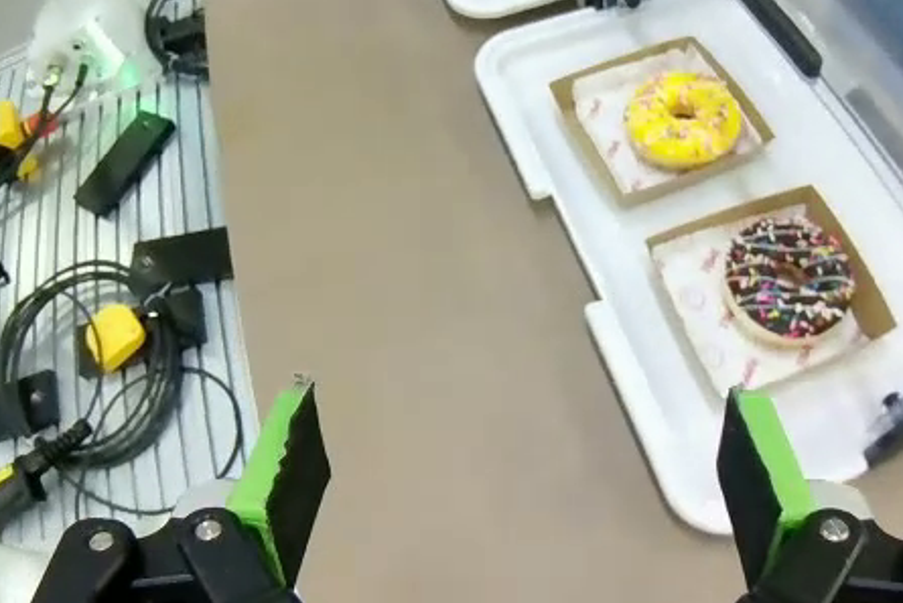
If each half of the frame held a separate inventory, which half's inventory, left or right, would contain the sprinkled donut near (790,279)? right
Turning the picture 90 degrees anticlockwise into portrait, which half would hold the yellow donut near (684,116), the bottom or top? top
